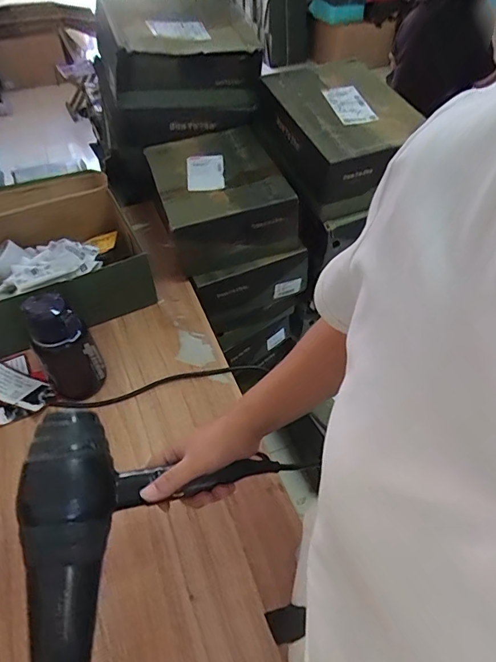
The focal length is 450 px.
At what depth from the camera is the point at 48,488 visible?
1.351ft

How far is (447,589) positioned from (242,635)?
0.442 metres

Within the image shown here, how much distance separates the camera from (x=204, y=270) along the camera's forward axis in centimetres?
92.7

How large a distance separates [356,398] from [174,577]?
1.478 feet

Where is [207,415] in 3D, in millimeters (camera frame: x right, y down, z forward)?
(-68, 140, 751)

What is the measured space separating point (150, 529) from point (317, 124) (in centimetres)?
76.6

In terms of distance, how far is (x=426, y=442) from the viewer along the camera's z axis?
0.687ft

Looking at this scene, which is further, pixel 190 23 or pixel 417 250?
pixel 190 23

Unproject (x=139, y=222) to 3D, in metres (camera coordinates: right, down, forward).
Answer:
(-0.266, -0.266, 1.108)

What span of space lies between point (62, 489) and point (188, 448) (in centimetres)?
12.4

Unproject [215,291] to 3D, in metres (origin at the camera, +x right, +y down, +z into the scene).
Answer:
(-0.069, -0.084, 0.956)

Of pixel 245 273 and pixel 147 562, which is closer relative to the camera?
pixel 147 562

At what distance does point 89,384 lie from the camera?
746mm

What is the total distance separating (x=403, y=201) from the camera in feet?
0.822

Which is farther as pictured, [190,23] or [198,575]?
[190,23]

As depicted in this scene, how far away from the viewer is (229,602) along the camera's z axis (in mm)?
564

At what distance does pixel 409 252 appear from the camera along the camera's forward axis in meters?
0.239

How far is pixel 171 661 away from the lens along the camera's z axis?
0.520m

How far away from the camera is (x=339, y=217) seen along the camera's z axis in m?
0.896

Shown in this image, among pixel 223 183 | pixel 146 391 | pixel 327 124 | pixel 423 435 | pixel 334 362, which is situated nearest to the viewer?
pixel 423 435

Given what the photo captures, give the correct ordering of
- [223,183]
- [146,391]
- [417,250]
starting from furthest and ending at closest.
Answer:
1. [223,183]
2. [146,391]
3. [417,250]

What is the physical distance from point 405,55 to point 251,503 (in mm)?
2402

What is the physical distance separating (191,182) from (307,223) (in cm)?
25.9
